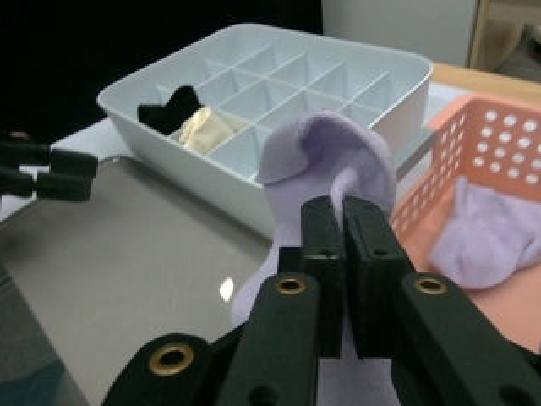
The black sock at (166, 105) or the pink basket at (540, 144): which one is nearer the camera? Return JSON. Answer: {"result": "pink basket"}
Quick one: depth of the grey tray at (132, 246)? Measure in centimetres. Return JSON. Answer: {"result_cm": 35.7}
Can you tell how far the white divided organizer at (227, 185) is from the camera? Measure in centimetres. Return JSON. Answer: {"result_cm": 30.4}
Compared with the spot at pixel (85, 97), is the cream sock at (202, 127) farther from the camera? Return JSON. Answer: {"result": false}
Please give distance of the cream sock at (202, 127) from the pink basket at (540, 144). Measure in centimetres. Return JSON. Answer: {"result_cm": 28.4}
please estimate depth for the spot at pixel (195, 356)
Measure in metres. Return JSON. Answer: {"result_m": 0.058}
